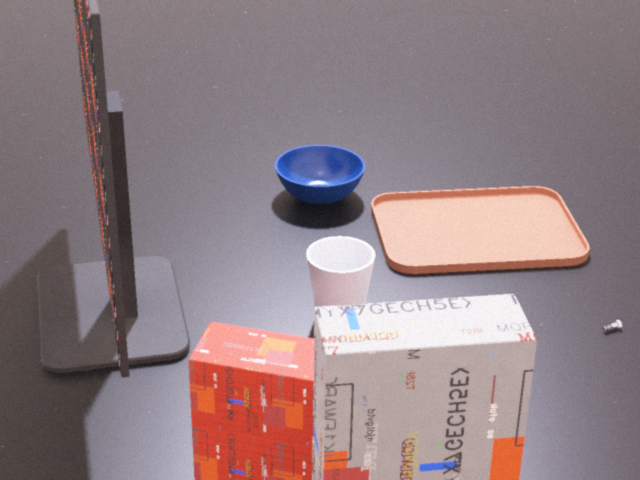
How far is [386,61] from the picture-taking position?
2183 mm

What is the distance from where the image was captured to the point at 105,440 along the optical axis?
1.294 m

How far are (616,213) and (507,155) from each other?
218 mm

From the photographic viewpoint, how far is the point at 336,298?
4.719 feet

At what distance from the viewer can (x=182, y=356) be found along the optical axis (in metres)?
1.423

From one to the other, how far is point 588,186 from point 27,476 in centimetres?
93.3

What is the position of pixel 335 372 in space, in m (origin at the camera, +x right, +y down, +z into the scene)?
(0.011, 0.095, 0.882)

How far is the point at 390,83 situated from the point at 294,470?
112.2cm

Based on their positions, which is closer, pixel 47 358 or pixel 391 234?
pixel 47 358

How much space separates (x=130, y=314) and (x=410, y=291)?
34.9cm

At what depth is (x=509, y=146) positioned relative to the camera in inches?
74.83

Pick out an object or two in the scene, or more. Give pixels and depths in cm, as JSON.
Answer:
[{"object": "cup", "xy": [340, 282], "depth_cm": 142.3}, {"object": "tray", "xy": [477, 230], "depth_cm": 167.3}]

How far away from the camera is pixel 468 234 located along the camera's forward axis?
1.664 m

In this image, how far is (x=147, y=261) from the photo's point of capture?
1.581m

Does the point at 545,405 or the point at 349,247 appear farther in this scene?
the point at 349,247

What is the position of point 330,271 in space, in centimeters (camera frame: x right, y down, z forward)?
(1.2, 3.6, 141.5)

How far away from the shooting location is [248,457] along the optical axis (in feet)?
3.605

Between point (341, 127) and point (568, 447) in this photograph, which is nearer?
point (568, 447)
